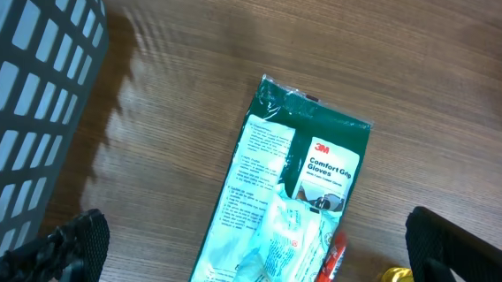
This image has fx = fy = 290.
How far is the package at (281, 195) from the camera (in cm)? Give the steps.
Physical span ~ 12.6 cm
Opposite edges: (226, 177), (341, 216)
Span in pixels = sqrt((341 - 226)**2 + (216 - 177)**2) = 121 px
Distance = focal length * physical span / span in pixels = 290 * 12.6 / 121 = 30.2 cm
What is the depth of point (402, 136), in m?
0.34
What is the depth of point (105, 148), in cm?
29.0
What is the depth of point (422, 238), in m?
0.08
